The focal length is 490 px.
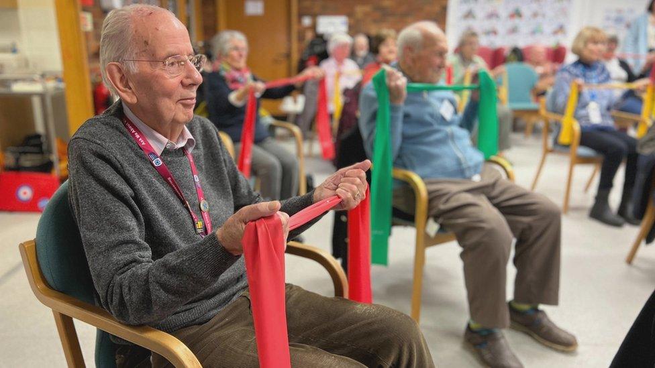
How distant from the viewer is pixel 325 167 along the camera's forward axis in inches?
195

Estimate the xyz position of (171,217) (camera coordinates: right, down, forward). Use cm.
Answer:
(-36, 8, 112)

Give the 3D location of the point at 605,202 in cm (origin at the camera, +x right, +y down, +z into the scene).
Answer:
(201, 13, 352)

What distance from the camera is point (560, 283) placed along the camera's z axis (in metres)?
2.59

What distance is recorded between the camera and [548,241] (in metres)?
2.02

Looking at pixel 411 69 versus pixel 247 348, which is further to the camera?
pixel 411 69

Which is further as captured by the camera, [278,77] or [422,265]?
[278,77]

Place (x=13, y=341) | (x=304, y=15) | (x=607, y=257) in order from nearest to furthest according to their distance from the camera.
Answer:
(x=13, y=341) < (x=607, y=257) < (x=304, y=15)

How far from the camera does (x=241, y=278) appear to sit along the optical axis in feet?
4.25

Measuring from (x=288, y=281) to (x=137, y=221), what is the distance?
1.82 ft

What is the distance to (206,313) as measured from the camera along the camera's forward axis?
3.84 ft

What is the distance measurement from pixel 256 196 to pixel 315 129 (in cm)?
499

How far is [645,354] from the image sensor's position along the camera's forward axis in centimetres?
115

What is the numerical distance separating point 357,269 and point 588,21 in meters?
7.78

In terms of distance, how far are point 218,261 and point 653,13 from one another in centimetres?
542

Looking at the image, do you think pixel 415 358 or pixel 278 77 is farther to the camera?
pixel 278 77

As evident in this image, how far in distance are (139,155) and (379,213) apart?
1187 millimetres

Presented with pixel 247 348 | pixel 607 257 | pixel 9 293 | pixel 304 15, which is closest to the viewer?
pixel 247 348

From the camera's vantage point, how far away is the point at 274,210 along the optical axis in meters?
0.88

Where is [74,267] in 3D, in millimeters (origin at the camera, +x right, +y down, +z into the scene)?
(-587, 193, 1130)

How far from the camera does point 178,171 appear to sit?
1.18 metres

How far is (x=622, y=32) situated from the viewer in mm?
7391

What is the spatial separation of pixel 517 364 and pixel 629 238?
192 centimetres
